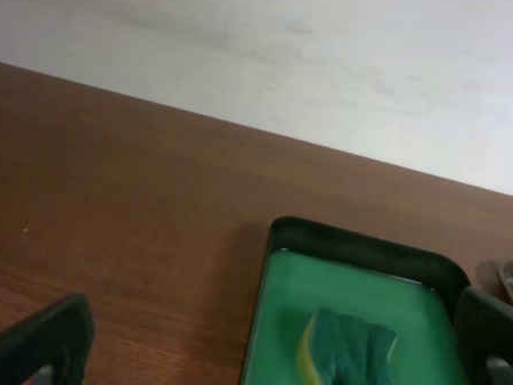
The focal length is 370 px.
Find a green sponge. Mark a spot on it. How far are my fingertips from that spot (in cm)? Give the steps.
Where the fingertips would meet: at (273, 311), depth ≈ 9.5 cm
Green sponge: at (345, 345), depth ≈ 25.8 cm
Ahead = object depth - fingertip depth = 25.8 - 9.5 = 16.3 cm
Right of the fingertips ≈ 4.9 cm
Down from the fingertips ≈ 8.2 cm
Distance = sqrt(ahead^2 + right^2 + down^2) = sqrt(16.3^2 + 4.9^2 + 8.2^2) = 18.9 cm
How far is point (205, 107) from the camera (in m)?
0.630
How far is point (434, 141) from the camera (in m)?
0.617
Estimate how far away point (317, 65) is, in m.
0.579
